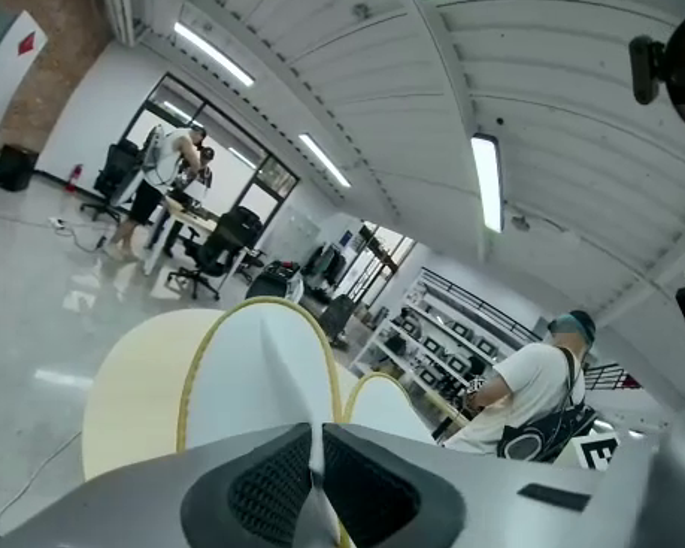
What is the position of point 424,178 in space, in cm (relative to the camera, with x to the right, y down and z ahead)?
(117.0, -137.5, 315.6)

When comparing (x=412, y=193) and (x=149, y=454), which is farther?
(x=412, y=193)

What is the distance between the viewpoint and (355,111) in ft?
8.774

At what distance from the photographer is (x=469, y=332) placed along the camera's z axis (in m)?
2.975

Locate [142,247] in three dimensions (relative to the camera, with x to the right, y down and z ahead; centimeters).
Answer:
(-278.3, -49.8, 252.4)

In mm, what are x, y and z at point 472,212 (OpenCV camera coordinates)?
(1836, -905, 3070)

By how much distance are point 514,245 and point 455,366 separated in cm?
188.8

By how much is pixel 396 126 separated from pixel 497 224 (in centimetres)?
158.6

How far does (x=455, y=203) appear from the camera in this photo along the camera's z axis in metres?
3.171

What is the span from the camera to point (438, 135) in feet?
7.427

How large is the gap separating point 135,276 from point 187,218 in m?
0.852

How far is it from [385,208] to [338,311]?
279.9 cm

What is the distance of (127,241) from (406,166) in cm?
389.1

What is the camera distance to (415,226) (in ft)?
15.858

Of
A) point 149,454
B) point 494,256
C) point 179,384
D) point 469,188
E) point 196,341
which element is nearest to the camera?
point 149,454

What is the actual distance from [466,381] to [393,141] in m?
3.284

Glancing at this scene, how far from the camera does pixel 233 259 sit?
2560 mm

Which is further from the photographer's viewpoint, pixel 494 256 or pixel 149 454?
pixel 494 256

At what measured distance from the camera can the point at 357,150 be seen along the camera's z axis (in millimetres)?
3563

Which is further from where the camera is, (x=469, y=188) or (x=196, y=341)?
(x=469, y=188)

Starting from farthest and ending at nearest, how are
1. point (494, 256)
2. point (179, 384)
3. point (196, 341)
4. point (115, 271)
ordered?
point (494, 256) → point (115, 271) → point (196, 341) → point (179, 384)

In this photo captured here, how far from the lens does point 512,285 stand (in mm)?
3360

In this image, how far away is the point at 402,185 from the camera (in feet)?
12.358
